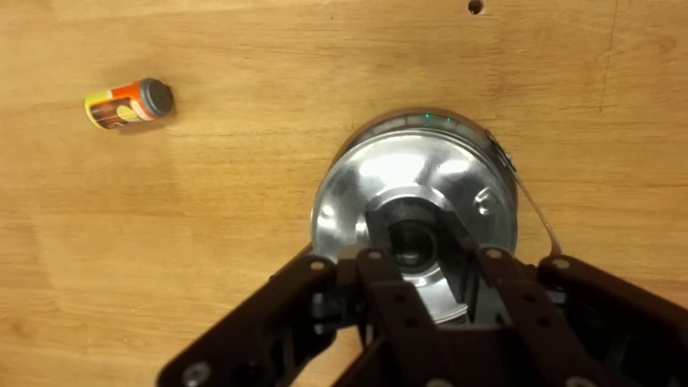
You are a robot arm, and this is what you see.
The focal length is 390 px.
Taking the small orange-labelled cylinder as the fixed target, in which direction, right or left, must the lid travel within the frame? left
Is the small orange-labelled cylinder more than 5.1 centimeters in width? no
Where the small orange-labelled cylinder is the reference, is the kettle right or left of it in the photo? right
